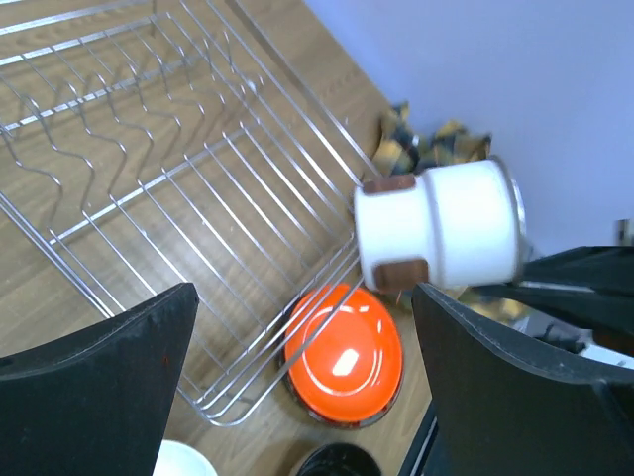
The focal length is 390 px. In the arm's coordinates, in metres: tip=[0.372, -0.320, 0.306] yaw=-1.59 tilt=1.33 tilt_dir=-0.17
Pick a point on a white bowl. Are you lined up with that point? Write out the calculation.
White bowl: at (179, 460)
Where the gripper would land, going straight down: (167, 366)
Gap right in the picture ~ 0.014 m
Gap up in the picture ~ -0.079 m
Picture right, in the arm's axes = (cos(yaw), sin(yaw)) = (cos(-1.59), sin(-1.59)) = (-0.019, -1.000)
Picture up, in the arm's axes = (-sin(yaw), cos(yaw)) = (1.000, -0.019)
Move = gap right * picture right + gap up * picture up = 0.014 * (-0.019, -1.000) + (-0.079) * (1.000, -0.019) = (-0.079, -0.012) m
Target = tip + move = (0.372, -0.320) + (-0.079, -0.012) = (0.293, -0.332) m
Length of the move = sqrt((-0.079)**2 + (-0.012)**2) = 0.080 m
Lined up (within 0.02 m)? 0.080 >= 0.02, so no
